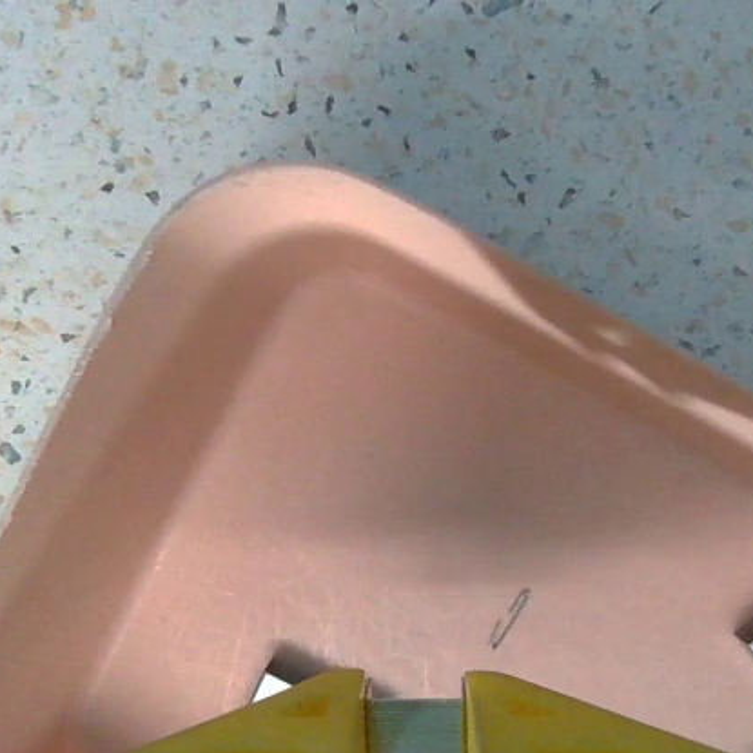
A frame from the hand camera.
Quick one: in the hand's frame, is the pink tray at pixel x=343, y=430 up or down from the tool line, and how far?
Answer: 1.8 cm up.
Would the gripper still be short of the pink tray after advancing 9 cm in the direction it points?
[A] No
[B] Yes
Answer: [A]
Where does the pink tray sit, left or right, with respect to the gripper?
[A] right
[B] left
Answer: [B]
